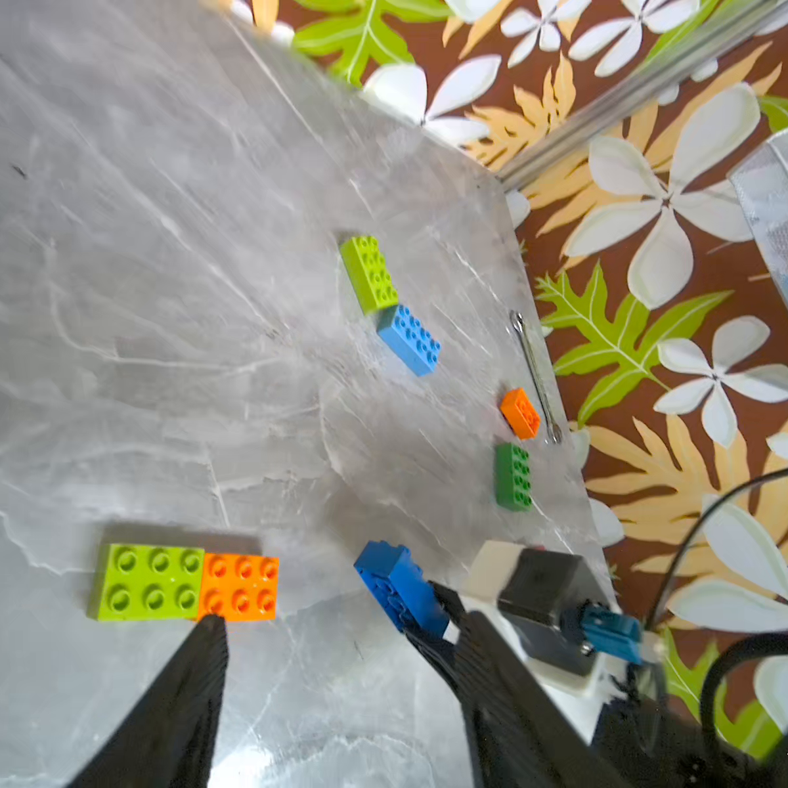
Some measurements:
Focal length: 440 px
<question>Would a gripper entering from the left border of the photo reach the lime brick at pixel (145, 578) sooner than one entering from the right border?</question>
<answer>yes</answer>
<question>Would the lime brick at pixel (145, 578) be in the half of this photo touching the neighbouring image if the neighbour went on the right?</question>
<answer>no</answer>
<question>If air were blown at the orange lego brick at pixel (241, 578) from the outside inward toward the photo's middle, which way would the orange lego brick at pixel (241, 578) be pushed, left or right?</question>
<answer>right</answer>
